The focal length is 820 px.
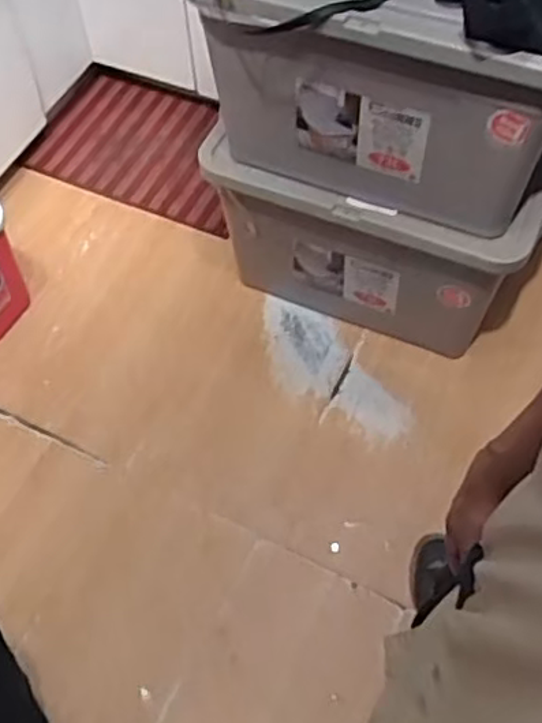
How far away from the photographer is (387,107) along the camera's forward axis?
123.9cm

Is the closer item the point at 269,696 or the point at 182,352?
the point at 269,696

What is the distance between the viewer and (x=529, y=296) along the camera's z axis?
1746mm

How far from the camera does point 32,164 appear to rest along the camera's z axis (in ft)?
6.701

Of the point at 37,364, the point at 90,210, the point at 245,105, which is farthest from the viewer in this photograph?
the point at 90,210

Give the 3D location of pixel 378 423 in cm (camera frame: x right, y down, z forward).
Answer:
(21.0, 12.1, 162.4)

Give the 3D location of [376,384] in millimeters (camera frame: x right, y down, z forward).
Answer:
(212, 45, 1679)

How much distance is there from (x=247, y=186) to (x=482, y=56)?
1.731 ft

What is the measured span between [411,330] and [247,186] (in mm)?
478

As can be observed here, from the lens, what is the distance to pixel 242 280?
6.063ft

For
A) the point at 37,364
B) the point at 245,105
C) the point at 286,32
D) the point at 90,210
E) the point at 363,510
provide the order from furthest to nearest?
the point at 90,210
the point at 37,364
the point at 363,510
the point at 245,105
the point at 286,32

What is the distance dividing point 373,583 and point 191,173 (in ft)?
3.543

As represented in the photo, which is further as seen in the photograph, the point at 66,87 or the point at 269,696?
the point at 66,87

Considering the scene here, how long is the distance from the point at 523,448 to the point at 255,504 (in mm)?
954

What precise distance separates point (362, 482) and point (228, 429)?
281 mm

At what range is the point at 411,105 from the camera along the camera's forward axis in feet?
3.985

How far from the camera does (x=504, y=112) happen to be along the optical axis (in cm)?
115.8

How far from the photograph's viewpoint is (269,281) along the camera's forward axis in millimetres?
1785

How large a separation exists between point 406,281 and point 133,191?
80.7 cm

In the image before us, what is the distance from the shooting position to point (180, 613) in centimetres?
145.9

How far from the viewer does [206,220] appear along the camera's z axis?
196.2 cm

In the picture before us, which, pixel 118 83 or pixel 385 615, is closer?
pixel 385 615

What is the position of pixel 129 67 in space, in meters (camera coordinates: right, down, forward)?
(-0.368, -0.762, 2.093)
